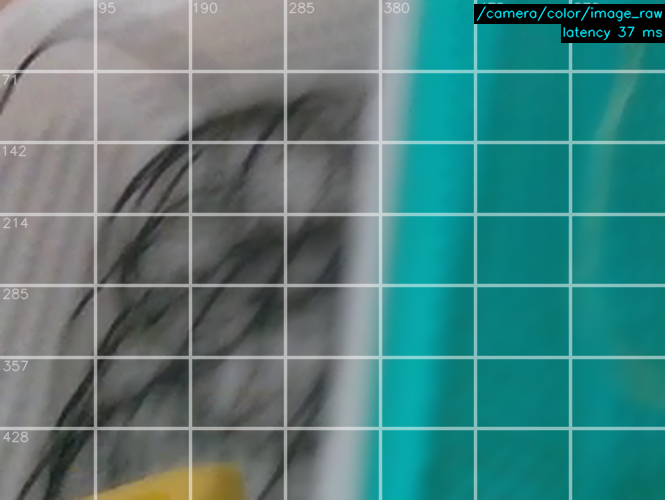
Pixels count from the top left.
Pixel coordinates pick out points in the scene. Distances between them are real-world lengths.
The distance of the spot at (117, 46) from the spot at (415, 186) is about 25.9 cm.
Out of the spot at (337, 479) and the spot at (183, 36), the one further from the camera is the spot at (183, 36).
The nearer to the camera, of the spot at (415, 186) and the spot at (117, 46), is the spot at (415, 186).
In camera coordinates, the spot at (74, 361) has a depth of 49.6 cm.
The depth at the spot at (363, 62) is 47.0 cm.
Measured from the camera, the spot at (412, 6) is 34.5 cm away.
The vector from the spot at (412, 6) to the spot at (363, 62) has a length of 12.5 cm.
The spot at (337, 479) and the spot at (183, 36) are 28.7 cm apart.
